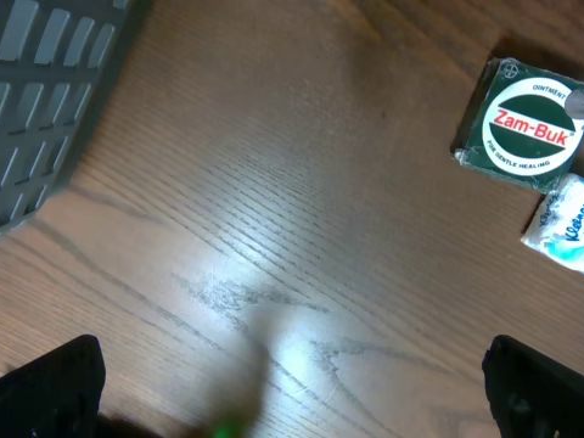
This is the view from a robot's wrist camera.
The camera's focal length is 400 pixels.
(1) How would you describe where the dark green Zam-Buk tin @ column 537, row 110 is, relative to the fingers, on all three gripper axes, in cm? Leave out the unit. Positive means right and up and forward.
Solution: +14.3, +3.0, +16.0
